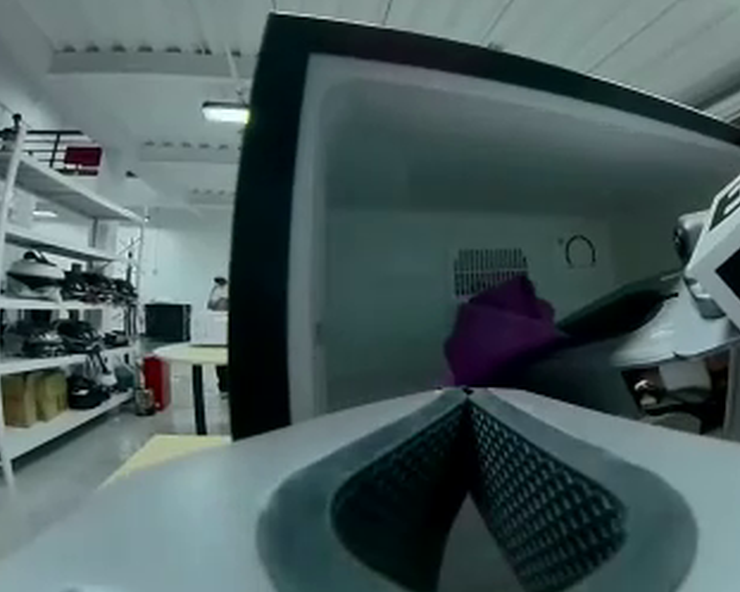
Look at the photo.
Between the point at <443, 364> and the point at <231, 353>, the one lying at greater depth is the point at <443, 364>.
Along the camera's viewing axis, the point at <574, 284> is 375 millimetres out.
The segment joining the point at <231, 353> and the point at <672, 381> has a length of 178 millimetres.
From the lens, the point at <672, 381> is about 124 millimetres away.
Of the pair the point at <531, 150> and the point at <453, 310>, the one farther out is the point at <453, 310>.
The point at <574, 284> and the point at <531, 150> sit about 233 millimetres from each other.
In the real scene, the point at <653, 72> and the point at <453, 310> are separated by 3288 millimetres, point to point.
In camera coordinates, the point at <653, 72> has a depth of 1969 millimetres.
